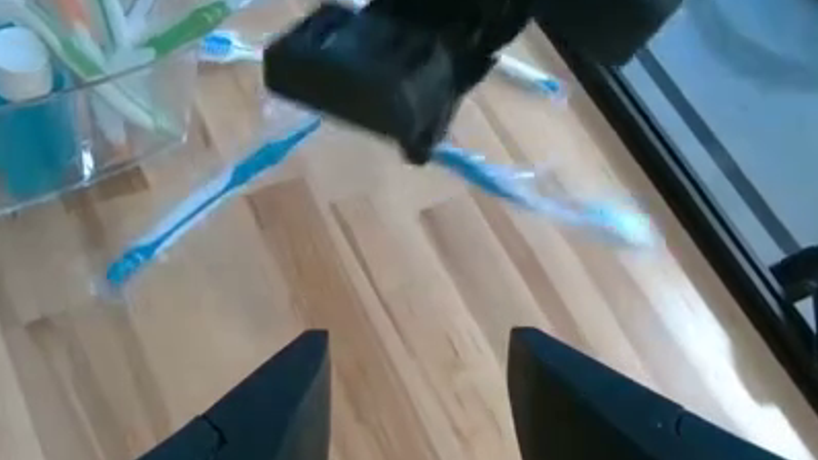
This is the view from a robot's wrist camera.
Exercise: find the lateral displacement from the fingertips to the toothbrush seen at 274,152. Report lengths in inches. Return JSON. Use signs: + is right.
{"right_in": -2.5}

Approach-axis distance from fingertips to the toothbrush seen at 274,152, please. Report lengths in inches. Return JSON.
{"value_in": 11.1}

